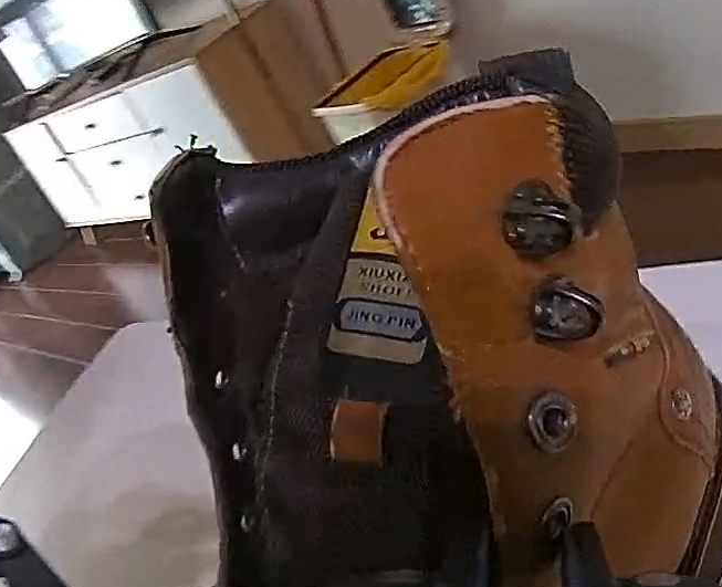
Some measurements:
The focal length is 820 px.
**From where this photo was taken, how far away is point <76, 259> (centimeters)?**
303 centimetres

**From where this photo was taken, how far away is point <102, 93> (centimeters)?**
221 centimetres

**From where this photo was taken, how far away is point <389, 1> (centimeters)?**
176 centimetres

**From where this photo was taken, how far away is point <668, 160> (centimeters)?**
162 centimetres

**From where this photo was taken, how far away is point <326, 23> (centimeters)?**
190 centimetres

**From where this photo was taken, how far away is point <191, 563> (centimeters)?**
35 centimetres

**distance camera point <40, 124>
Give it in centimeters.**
255 centimetres

